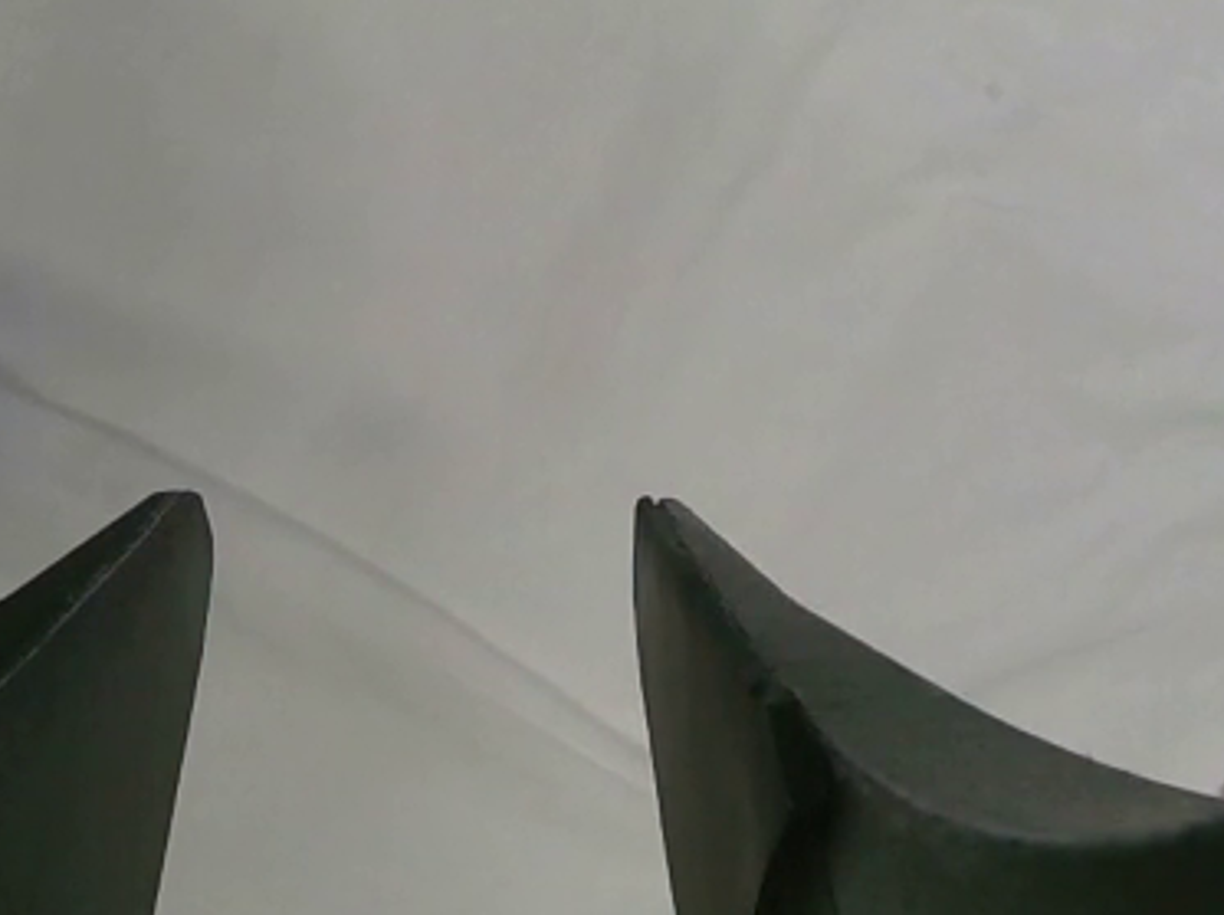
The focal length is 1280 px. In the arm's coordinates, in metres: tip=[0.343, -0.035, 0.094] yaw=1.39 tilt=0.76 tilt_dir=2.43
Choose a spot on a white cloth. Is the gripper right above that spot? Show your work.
White cloth: pixel (543, 21)
Where the gripper would land: (223, 357)
Gap right in the picture ≈ 0.062 m
Gap up in the picture ≈ 0.058 m
Picture right, in the arm's axes = (cos(yaw), sin(yaw)) = (cos(1.39), sin(1.39)) = (0.180, 0.984)
Picture up, in the arm's axes = (-sin(yaw), cos(yaw)) = (-0.984, 0.180)
Move = gap right × picture right + gap up × picture up = 0.062 × (0.180, 0.984) + 0.058 × (-0.984, 0.180) = (-0.046, 0.071) m
Target = tip + move = (0.343, -0.035) + (-0.046, 0.071) = (0.297, 0.036) m
Distance to move = √((-0.046)² + 0.071²) = 0.085 m
Lined up (within 0.02 m)? 0.085 ≥ 0.02, so no
